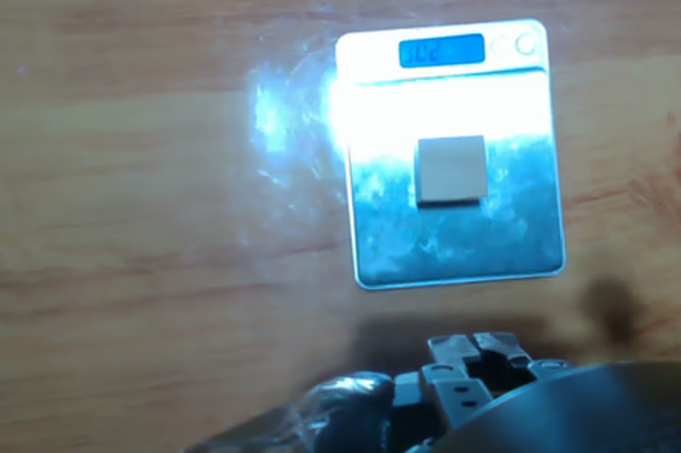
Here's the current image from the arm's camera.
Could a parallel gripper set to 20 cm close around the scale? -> Yes.
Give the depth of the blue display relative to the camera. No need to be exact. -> Around 35 cm.
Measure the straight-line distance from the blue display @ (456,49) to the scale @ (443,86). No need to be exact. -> Around 2 cm.
